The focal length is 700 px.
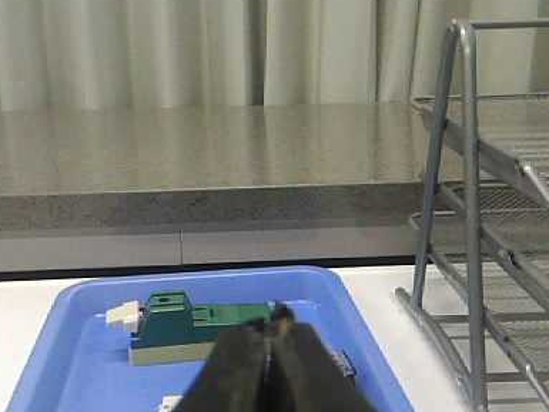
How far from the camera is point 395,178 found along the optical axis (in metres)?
0.76

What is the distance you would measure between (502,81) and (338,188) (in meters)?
0.71

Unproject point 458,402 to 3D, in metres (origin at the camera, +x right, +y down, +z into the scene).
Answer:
(0.133, 0.143, 0.510)

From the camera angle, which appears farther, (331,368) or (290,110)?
(290,110)

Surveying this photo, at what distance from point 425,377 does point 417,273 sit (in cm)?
10.5

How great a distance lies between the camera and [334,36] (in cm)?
126.8

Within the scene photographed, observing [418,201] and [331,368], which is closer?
[331,368]

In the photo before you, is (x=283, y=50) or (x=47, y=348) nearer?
(x=47, y=348)

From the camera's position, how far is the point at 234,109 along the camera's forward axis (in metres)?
1.27

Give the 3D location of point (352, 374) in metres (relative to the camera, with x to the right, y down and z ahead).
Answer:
(0.057, 0.123, 0.513)

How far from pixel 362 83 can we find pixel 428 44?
0.441 ft

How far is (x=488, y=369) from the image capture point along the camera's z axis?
0.53m

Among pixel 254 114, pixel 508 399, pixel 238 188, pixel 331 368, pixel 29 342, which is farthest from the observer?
pixel 254 114

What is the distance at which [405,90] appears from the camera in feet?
4.27

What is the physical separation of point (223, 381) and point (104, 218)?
0.66m

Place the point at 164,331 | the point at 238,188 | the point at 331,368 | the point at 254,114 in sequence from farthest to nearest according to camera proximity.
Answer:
the point at 254,114, the point at 238,188, the point at 164,331, the point at 331,368

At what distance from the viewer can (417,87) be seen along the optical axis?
4.283ft

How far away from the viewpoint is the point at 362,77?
50.84 inches

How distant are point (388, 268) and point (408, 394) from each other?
0.806 feet

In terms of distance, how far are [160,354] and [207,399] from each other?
0.49 metres

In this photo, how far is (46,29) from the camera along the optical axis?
4.161ft

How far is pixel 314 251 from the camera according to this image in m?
0.77

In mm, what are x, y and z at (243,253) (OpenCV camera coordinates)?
(-35, 52, 768)
